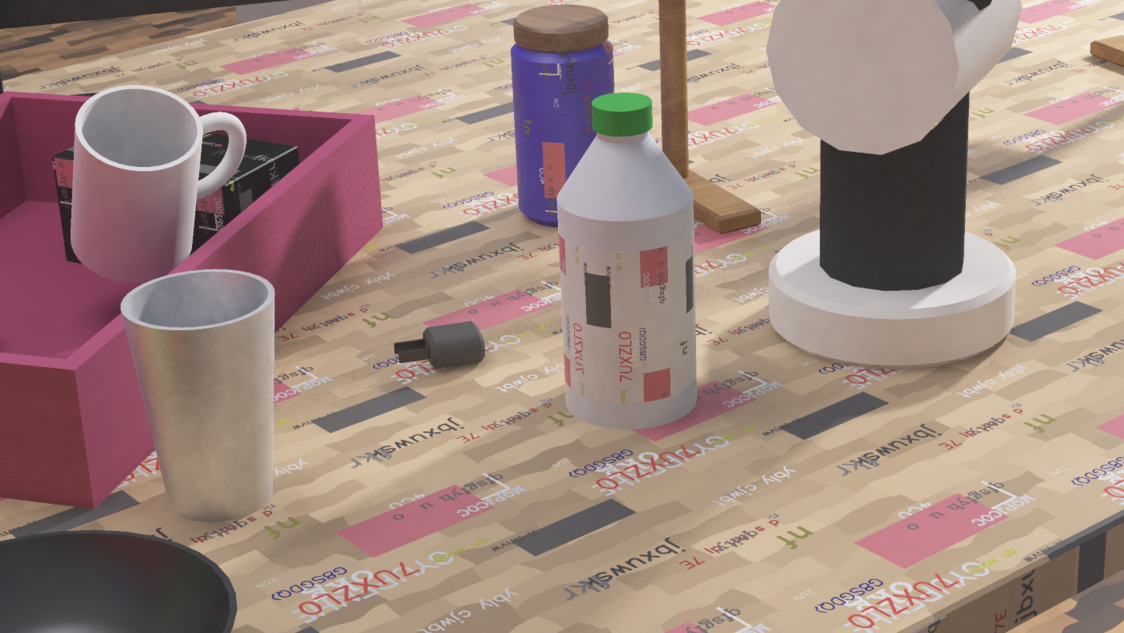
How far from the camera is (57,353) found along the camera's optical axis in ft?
4.128

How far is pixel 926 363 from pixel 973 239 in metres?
0.109

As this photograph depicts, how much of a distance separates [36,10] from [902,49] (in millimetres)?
685

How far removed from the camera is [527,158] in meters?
1.397

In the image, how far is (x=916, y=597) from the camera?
38.92 inches

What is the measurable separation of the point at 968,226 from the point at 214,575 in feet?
2.000

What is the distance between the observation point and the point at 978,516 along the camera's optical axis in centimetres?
105.3

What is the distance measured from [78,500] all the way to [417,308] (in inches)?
10.79

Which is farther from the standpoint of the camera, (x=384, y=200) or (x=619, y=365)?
(x=384, y=200)

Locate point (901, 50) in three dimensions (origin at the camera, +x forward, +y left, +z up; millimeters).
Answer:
(1135, -172, 135)

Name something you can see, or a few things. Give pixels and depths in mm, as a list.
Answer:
- cup [207, 387]: 1041 mm
- mug [142, 202]: 1218 mm

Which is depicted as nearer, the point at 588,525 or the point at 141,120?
the point at 588,525

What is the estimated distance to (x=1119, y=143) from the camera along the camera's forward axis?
1.511 m

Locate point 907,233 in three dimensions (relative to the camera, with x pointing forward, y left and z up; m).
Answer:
(1.198, -0.185, 0.044)

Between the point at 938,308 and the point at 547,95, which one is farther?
the point at 547,95

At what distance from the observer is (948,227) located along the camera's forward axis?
1.206 metres

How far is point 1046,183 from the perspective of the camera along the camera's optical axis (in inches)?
57.00

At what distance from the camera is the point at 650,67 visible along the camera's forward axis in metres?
1.708
